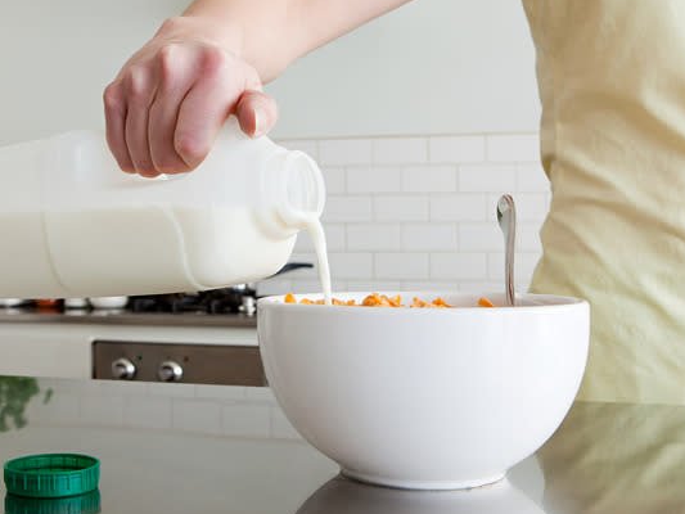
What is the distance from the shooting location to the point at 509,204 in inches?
23.1

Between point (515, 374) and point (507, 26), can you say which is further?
point (507, 26)

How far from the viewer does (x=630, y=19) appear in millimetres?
887

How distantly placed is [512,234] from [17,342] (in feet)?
6.24

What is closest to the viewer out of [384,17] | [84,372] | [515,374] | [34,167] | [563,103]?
[515,374]

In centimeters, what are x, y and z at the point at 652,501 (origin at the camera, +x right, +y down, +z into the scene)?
(16, 12, 45)

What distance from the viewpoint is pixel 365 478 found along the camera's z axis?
1.60ft

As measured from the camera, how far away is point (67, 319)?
2.20m

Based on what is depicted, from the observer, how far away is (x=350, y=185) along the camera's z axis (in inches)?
104

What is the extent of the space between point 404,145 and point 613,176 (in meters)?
1.71

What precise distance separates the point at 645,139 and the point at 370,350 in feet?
1.82

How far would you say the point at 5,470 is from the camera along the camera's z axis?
0.46 m

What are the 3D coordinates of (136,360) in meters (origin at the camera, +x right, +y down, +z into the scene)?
(-0.50, 0.25, 2.13)

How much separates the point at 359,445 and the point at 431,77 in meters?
2.21

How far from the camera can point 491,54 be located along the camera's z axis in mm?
2528

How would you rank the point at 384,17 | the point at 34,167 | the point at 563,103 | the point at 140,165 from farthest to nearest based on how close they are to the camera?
the point at 384,17, the point at 563,103, the point at 34,167, the point at 140,165

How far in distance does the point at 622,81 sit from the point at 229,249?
1.45 ft

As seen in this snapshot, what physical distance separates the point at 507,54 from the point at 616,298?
176 cm

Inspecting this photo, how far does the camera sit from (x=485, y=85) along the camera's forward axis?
8.32 feet

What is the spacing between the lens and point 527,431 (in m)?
0.47

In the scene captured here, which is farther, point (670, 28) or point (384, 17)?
point (384, 17)

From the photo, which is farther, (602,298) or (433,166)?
(433,166)

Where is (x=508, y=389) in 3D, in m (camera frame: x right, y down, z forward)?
(0.09, 0.07, 0.46)
